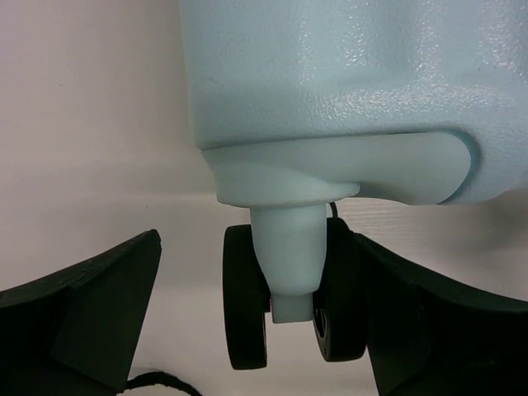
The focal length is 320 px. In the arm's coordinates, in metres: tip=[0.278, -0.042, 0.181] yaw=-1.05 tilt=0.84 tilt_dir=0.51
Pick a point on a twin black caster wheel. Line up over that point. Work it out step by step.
Twin black caster wheel: at (247, 307)
Going straight down, the gripper lands at: (252, 238)
Offset right in the image ≈ 0.000 m
Offset up in the image ≈ -0.015 m
Image right, in the arm's axes = (cos(yaw), sin(yaw)) = (cos(-1.05), sin(-1.05)) = (0.498, -0.867)
Image up, in the arm's axes = (-sin(yaw), cos(yaw)) = (0.867, 0.498)
Move = offset right × image right + offset up × image up = 0.000 × (0.498, -0.867) + (-0.015) × (0.867, 0.498) = (-0.013, -0.007) m
Target = tip + move = (0.278, -0.042) + (-0.013, -0.007) = (0.265, -0.049) m
Length of the move = √((-0.013)² + (-0.007)²) = 0.015 m
Lined up before the move (within 0.02 m)? 0.015 < 0.02, so yes
